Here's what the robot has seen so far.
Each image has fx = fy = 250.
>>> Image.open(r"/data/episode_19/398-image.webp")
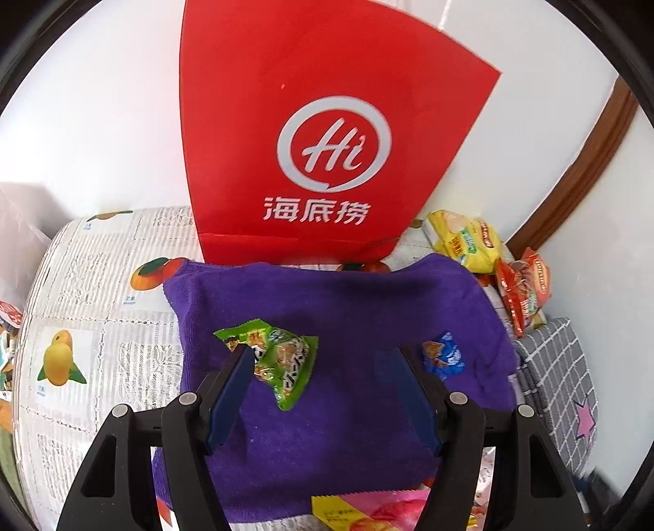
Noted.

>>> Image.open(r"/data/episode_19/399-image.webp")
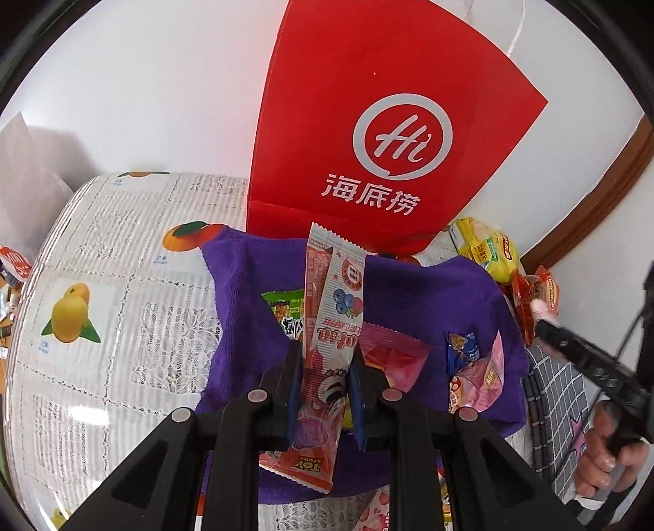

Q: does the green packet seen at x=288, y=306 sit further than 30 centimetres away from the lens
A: No
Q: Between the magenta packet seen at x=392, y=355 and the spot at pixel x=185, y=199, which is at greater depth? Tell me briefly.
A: It would be the spot at pixel x=185, y=199.
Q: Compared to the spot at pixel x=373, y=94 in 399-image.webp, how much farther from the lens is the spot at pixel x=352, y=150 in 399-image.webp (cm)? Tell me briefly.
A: The spot at pixel x=352, y=150 in 399-image.webp is farther by 4.3 centimetres.
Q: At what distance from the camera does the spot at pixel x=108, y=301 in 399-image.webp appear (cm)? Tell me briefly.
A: Roughly 17.5 centimetres from the viewpoint.
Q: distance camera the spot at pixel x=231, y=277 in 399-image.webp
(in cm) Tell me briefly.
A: 19.6 centimetres, roughly.
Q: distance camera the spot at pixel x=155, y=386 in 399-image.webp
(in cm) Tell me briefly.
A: Looks like 15.8 centimetres.
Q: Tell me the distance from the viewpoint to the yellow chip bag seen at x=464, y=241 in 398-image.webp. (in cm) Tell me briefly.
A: Close to 32.2 centimetres.
